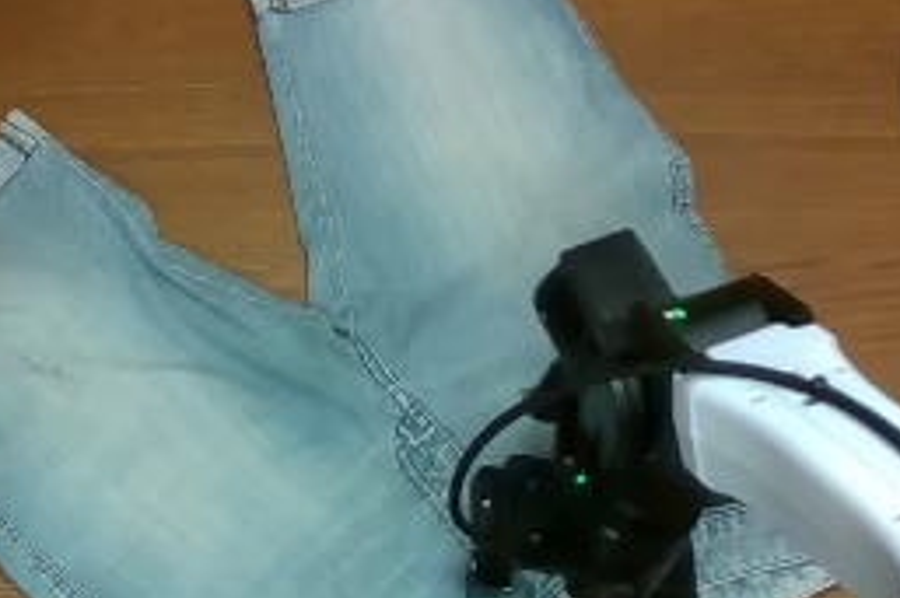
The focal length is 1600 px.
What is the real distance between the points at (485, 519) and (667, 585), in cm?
9.8
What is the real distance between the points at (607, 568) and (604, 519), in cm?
4.0
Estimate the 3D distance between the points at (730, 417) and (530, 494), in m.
0.211
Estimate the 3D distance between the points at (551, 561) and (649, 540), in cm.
5.0
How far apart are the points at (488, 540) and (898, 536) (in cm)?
31.6
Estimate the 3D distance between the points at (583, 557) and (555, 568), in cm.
1.6
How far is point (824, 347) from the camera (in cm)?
62.2
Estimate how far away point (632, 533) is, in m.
0.771
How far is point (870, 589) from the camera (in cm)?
54.7
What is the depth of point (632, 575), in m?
0.807
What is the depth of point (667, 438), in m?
0.663
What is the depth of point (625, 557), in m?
0.792
